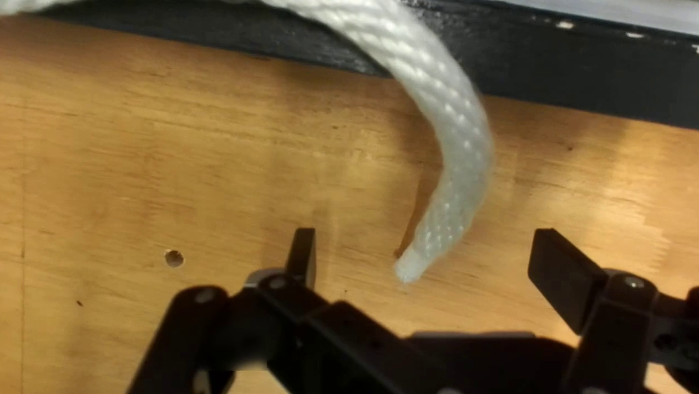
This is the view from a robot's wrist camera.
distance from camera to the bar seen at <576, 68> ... 132 millimeters
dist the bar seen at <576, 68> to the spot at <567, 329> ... 148 millimeters
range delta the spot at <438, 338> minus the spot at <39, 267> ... -125 millimeters
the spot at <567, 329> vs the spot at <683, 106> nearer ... the spot at <683, 106>
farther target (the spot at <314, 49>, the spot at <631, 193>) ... the spot at <631, 193>
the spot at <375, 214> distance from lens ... 207 millimeters
